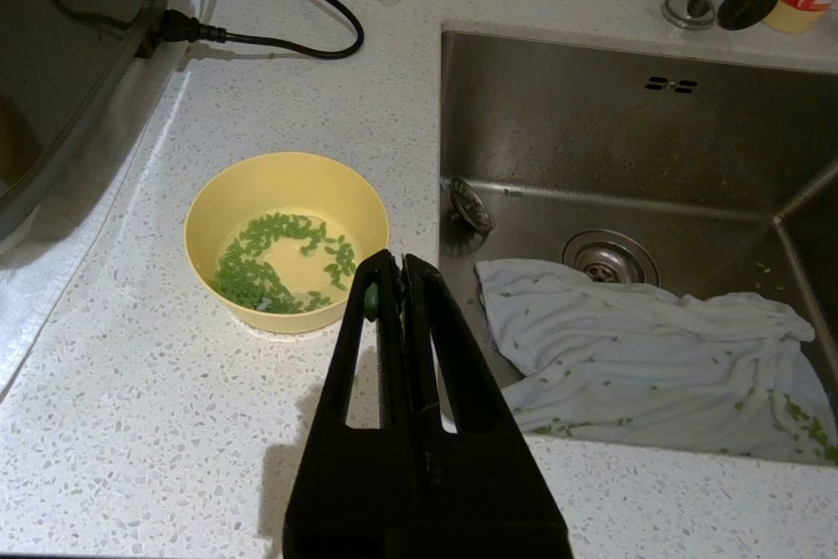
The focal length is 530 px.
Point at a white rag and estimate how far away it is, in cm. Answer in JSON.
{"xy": [648, 359], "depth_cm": 51.1}
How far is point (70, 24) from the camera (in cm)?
26.5
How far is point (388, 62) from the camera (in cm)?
42.8
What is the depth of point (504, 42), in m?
0.474
